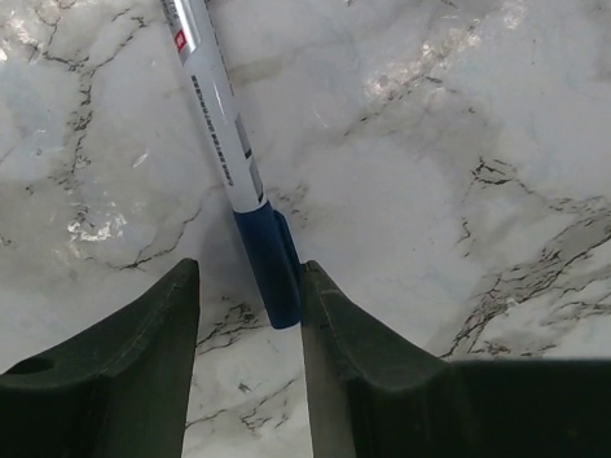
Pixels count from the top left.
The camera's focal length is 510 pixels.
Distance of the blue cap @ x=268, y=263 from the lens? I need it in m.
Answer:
About 0.149 m
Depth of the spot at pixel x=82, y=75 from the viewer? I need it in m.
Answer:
About 0.126 m
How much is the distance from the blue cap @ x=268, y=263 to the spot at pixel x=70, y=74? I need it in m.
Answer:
About 0.075 m
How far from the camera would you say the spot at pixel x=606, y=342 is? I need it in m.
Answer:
About 0.194 m
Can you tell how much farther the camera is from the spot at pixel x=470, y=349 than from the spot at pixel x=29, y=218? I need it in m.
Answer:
About 0.045 m
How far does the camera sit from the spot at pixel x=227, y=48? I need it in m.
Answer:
About 0.129 m
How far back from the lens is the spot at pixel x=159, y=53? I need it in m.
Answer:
About 0.127 m
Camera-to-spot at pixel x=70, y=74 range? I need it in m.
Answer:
About 0.126 m
